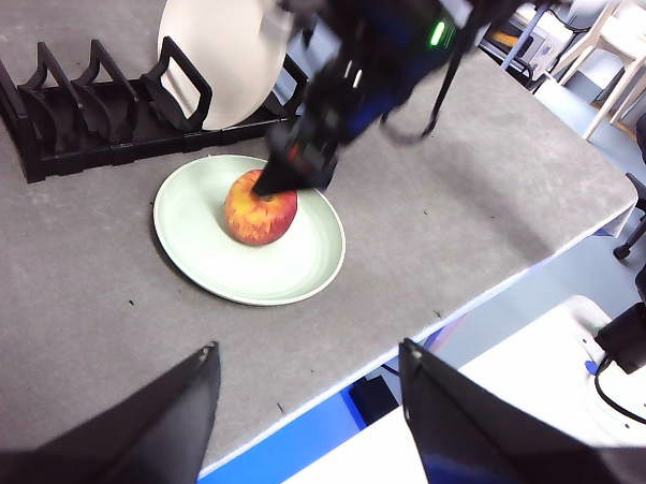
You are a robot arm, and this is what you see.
Would you say the end effector should go up or down, in its camera view, to point directly at the rack at [79, 123]? Answer in a sentence.
Answer: Shift up, then it points at the rack at [79, 123].
What's the forward offset of the apple from the fingertips along the tool axis? Tell me briefly.
Answer: About 32.8 cm, forward only.
How far is the green plate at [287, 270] from the end of the gripper fingers? Answer in a sentence.
Answer: That's about 36.8 cm.
